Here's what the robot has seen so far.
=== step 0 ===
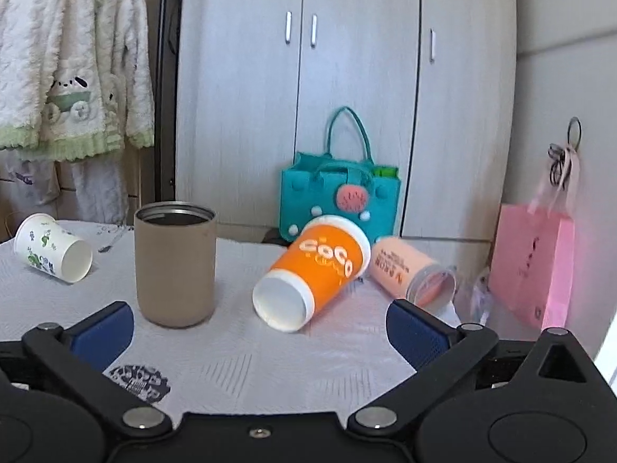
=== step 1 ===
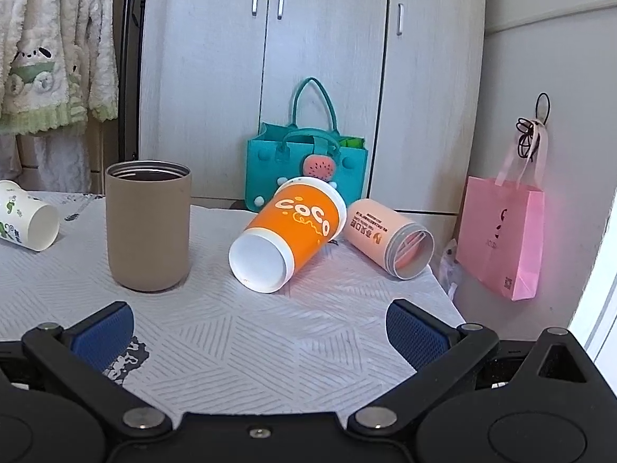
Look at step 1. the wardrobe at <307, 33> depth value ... 1.008 metres.
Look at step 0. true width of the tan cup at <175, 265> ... 0.071 metres.
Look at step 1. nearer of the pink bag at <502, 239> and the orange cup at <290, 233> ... The orange cup.
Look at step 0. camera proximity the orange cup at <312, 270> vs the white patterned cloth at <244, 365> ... The white patterned cloth.
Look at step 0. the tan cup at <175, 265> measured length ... 0.119 metres.
